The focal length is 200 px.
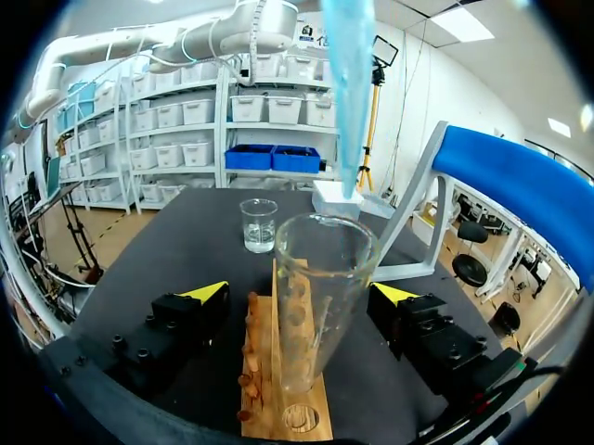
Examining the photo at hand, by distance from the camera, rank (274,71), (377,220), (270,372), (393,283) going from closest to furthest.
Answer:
(270,372) < (393,283) < (377,220) < (274,71)

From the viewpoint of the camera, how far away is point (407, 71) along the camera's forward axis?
1.73m

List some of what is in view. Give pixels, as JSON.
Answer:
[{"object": "test tube", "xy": [319, 298]}]

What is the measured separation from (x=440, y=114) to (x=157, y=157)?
11.958 ft

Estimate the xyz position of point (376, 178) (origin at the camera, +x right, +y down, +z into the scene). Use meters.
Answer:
(0.983, -0.504, 2.399)

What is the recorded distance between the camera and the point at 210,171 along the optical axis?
5.518ft

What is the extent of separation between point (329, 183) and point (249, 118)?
1.29m

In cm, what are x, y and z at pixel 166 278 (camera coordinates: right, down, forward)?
(-22.2, 10.2, 25.6)

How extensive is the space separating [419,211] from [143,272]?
2531 millimetres

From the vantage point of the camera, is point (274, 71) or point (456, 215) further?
point (456, 215)

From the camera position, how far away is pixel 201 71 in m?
1.23

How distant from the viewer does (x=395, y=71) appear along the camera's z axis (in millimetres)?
1738

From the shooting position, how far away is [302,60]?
1.28m

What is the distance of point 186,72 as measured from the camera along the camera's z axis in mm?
1201

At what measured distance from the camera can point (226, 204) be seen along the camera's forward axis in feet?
1.69

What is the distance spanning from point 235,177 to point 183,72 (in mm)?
1292

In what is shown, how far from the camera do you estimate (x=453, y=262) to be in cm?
100.7

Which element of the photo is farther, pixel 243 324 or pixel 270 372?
pixel 243 324
